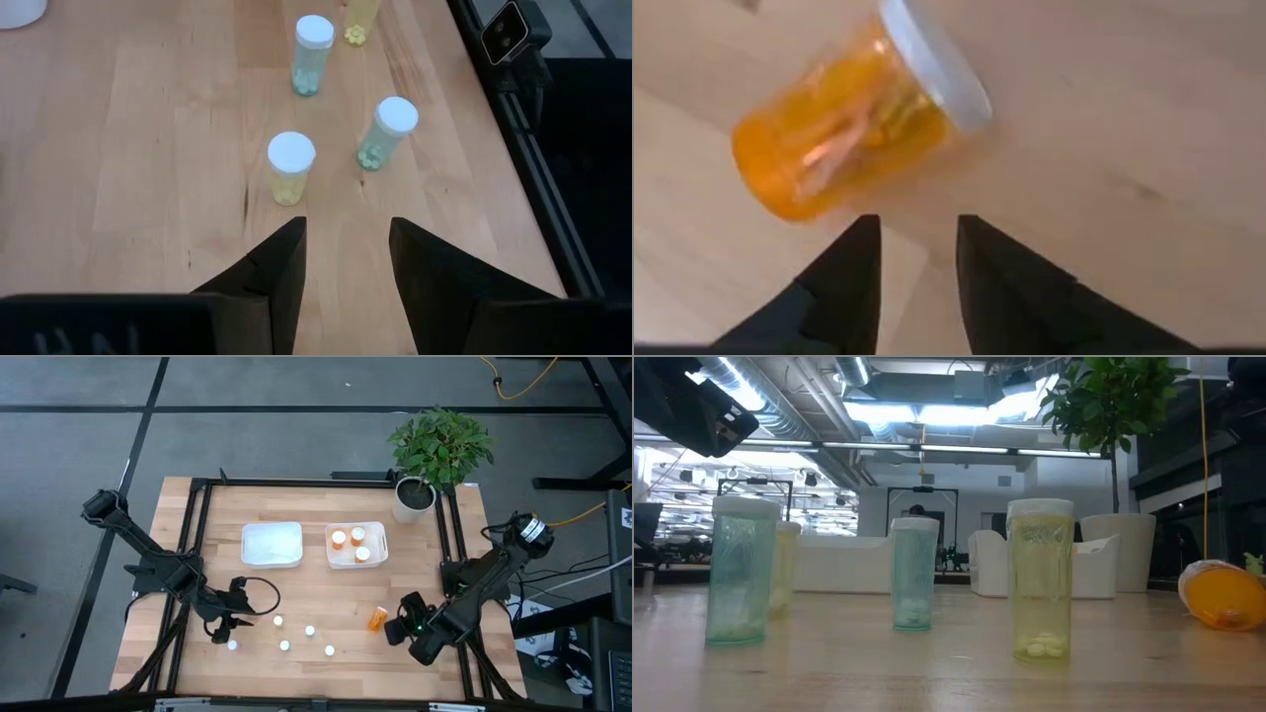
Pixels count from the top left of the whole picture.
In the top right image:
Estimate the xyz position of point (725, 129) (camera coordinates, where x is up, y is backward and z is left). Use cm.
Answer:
(1.8, -18.1, 8.5)

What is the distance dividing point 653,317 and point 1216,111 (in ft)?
0.69

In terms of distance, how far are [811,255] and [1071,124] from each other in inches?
3.84

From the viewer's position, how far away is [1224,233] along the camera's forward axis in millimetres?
152

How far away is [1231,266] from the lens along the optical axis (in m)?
0.15

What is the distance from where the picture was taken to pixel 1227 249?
0.15m

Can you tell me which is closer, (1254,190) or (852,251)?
(852,251)

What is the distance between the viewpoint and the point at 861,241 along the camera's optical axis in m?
0.09

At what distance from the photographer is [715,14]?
179 mm

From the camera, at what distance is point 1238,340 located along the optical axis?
15.3cm

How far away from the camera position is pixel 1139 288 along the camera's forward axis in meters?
0.16

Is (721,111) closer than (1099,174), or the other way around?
(1099,174)

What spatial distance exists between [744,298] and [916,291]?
0.07 meters

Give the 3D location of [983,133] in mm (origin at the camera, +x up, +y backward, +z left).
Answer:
(14, -163, -10)

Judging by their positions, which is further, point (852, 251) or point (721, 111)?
point (721, 111)

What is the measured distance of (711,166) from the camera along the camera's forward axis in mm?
184

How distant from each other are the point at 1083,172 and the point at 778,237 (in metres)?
0.11
